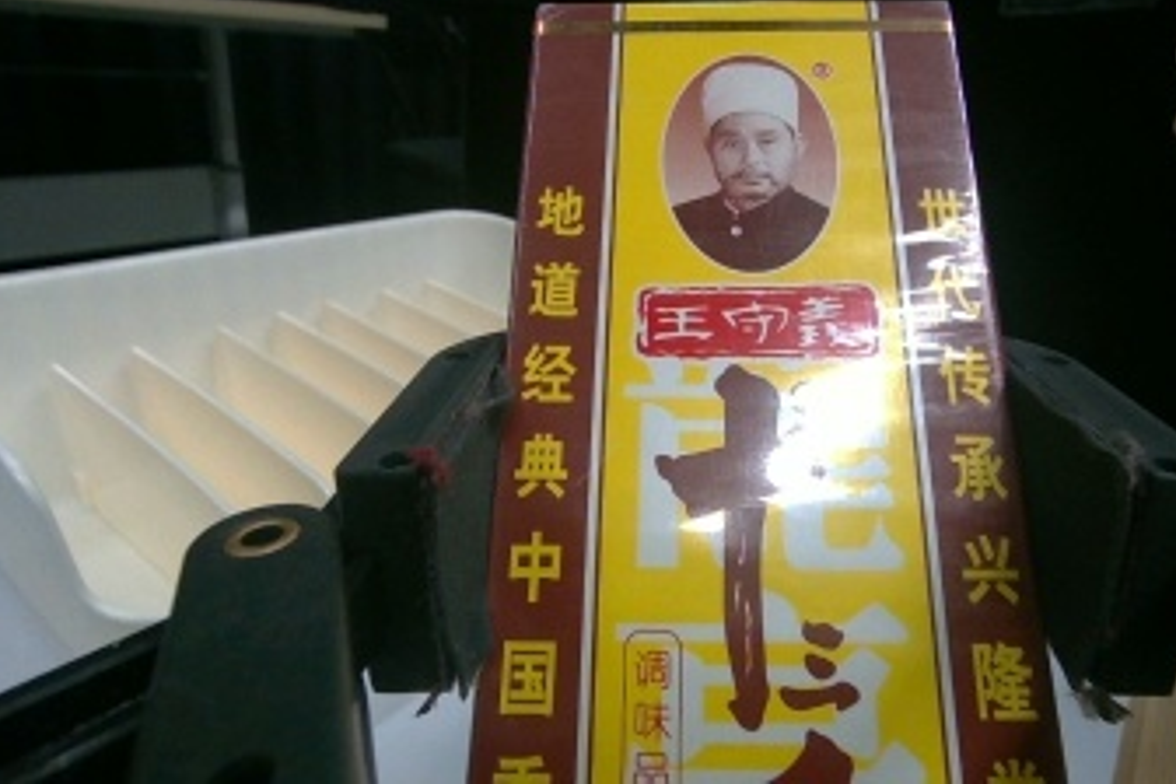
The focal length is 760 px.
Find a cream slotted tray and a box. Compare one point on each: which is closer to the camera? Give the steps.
Cream slotted tray: at (162, 383), depth ≈ 26.6 cm
Box: at (764, 589), depth ≈ 7.2 cm
Depths: 7.2 < 26.6
Answer: box
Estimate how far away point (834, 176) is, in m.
0.089
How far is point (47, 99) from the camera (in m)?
1.561
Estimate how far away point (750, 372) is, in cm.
8.1
